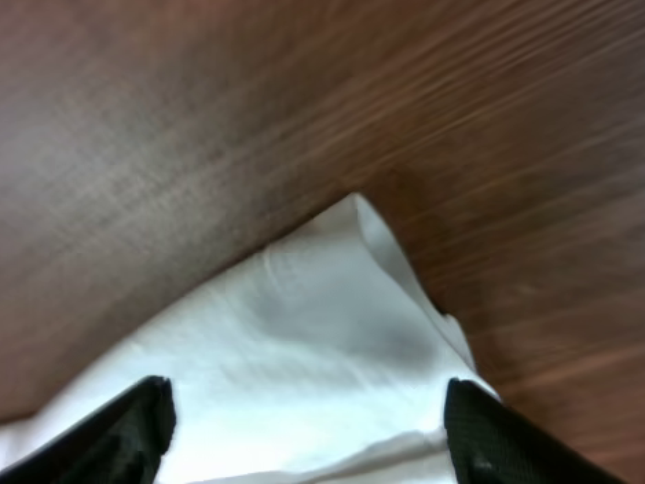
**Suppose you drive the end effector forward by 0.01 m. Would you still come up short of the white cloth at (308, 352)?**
yes

